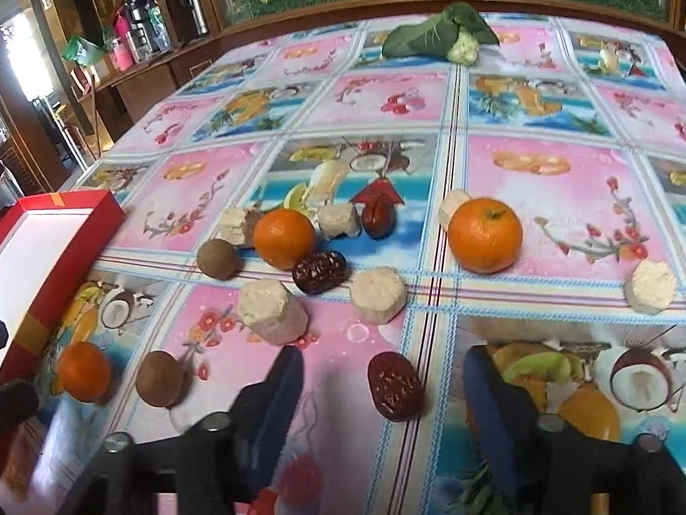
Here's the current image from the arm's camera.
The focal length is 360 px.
**Question:** distance camera the wrinkled red date
Measure in centimeters. Roughly is fine. Write numbers in words.
**Answer:** Twelve centimetres

**Question:** I need the width of the wrinkled red date. Measure in centimeters. Roughly is fine. Write numbers in words.
**Answer:** Two centimetres

